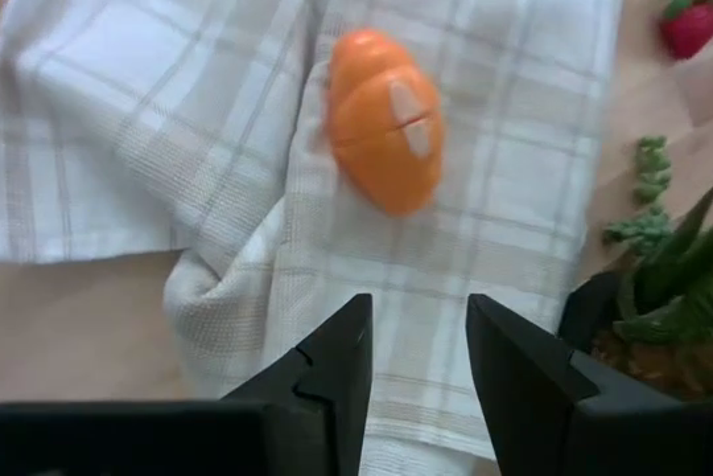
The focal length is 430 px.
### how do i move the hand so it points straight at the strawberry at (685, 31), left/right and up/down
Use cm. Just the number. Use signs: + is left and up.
(-16.7, 8.7)

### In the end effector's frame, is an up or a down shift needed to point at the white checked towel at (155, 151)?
up

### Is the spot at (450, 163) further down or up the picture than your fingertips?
up

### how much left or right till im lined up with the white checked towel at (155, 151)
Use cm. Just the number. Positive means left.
9.7

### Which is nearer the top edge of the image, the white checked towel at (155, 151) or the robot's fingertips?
the white checked towel at (155, 151)

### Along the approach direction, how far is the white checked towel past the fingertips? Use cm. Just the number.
6.3

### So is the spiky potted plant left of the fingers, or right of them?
right

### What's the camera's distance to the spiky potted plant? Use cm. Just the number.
15.5

